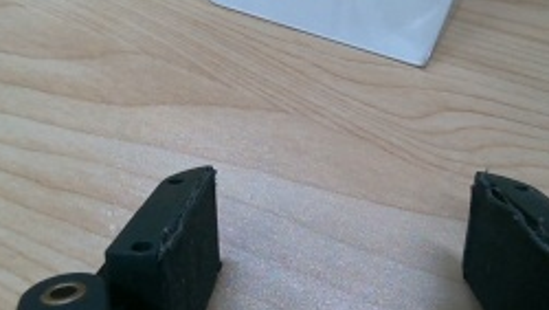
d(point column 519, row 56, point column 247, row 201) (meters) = 0.10
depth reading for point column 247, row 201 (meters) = 0.12
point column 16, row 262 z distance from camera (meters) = 0.11
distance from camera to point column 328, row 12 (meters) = 0.17
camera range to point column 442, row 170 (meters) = 0.12
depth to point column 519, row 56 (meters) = 0.15
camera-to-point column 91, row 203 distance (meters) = 0.12
